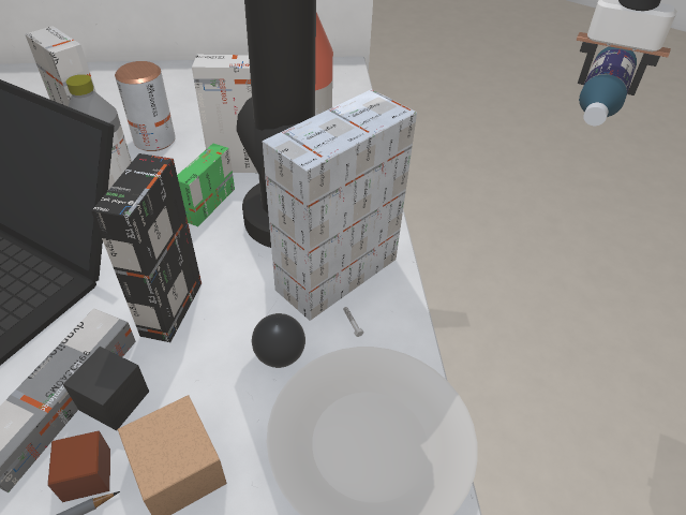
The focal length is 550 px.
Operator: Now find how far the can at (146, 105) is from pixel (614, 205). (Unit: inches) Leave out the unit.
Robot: 71.0
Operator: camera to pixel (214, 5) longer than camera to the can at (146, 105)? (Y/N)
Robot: Y
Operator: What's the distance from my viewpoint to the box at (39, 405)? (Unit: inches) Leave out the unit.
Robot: 19.8
